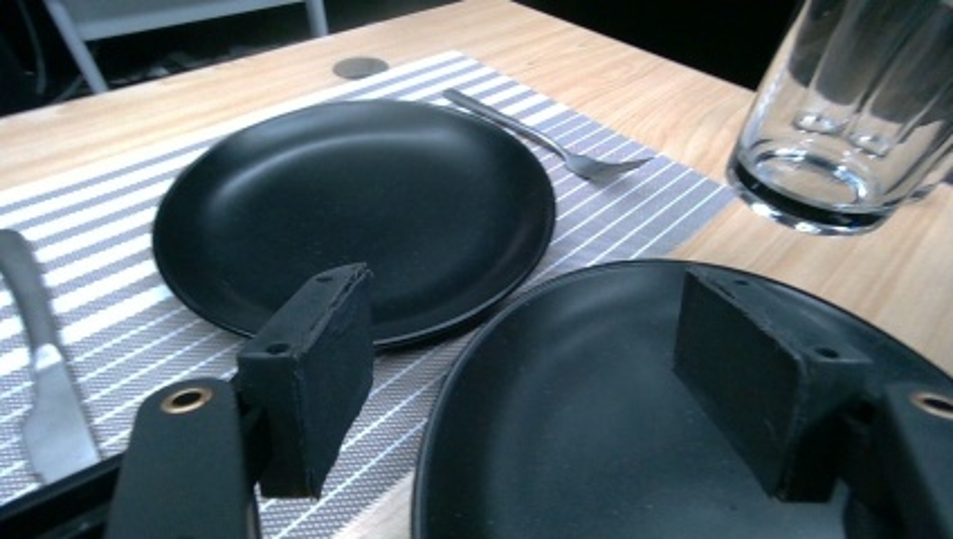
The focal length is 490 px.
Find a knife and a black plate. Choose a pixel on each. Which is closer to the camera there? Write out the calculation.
Knife: pixel (57, 434), depth ≈ 19.2 cm
Black plate: pixel (387, 185), depth ≈ 30.7 cm
Depths: 19.2 < 30.7
Answer: knife
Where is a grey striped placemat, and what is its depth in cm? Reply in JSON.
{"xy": [140, 342], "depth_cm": 22.6}
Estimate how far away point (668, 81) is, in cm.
46.3
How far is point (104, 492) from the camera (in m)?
0.060
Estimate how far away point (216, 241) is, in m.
0.257
